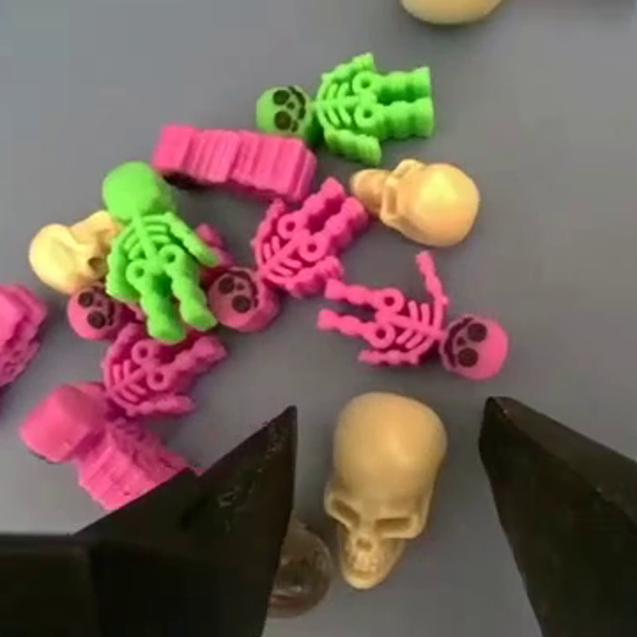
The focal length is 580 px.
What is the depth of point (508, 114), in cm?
11.1
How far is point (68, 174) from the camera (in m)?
0.129
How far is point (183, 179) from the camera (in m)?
0.117
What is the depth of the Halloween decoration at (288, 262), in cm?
11.1
